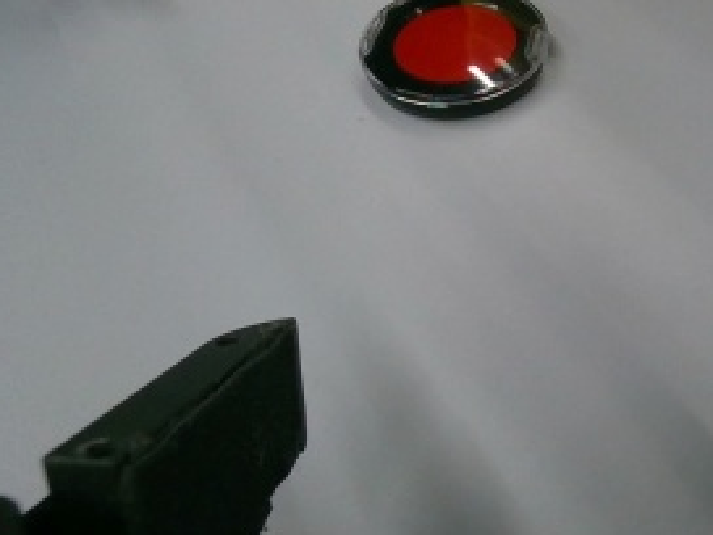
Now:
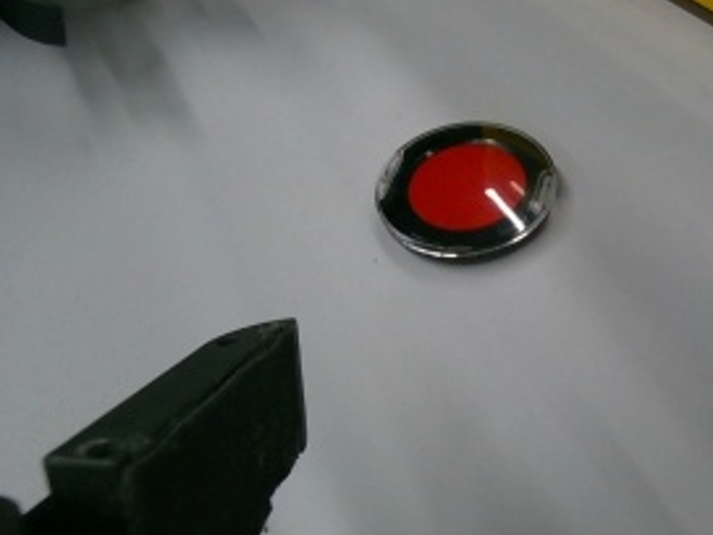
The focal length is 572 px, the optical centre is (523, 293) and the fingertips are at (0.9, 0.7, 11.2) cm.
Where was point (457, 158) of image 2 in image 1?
[444, 19]
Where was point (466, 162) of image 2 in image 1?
[454, 23]
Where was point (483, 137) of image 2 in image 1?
[473, 0]
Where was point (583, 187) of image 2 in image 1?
[576, 50]
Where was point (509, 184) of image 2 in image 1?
[499, 44]
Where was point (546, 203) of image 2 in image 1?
[538, 55]
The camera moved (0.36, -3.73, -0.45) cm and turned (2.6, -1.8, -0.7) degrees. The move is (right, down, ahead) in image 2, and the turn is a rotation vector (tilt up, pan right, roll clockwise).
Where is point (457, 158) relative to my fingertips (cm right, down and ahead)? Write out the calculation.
Same point in image 1: (444, 19)
Lens distortion: small
Without the rotation = (444, 19) rotated by (-2.6, 1.8, 0.7) degrees = (467, 50)
Parallax in y = 50 − 158 = -108 px
Pixels from centre = 50 − 293 = -243 px
Depth = (focal length × move down − pixels from centre × move ahead) / parallax = (572 × (-3.73) − (-243) × (-0.45)) / (-108) = (-2133.56 − 109.35) / (-108) = -2242.91 / (-108) = 20.8 cm
Right of the camera = (x − centre x) × depth / focal length = (457 − 523) × 20.8 / 572 = -2.4 cm
Down from the camera = (y − centre y) × depth / focal length = (158 − 293) × 20.8 / 572 = -4.9 cm
From the fingertips = (right, down, depth) − fingertips = (-2.4, -4.9, 20.8) − (0.9, 0.7, 11.2) = (-3.3, -5.6, 9.6) cm
If I closed now, would that point be between the fingertips? no
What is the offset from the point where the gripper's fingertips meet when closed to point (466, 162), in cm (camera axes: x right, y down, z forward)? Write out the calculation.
Same point in image 1: (454, 23)
Lens distortion: small
Without the rotation = (454, 23) rotated by (-2.6, 1.8, 0.7) degrees = (476, 54)
Parallax in y = 54 − 162 = -108 px
Pixels from centre = 54 − 293 = -239 px
Depth = (focal length × move down − pixels from centre × move ahead) / parallax = (572 × (-3.73) − (-239) × (-0.45)) / (-108) = (-2133.56 − 107.55) / (-108) = -2241.11 / (-108) = 20.8 cm
Right of the camera = (x − centre x) × depth / focal length = (466 − 523) × 20.8 / 572 = -2.1 cm
Down from the camera = (y − centre y) × depth / focal length = (162 − 293) × 20.8 / 572 = -4.8 cm
From the fingertips = (right, down, depth) − fingertips = (-2.1, -4.8, 20.8) − (0.9, 0.7, 11.2) = (-3.0, -5.5, 9.6) cm
If I closed now, would that point be between the fingertips? no
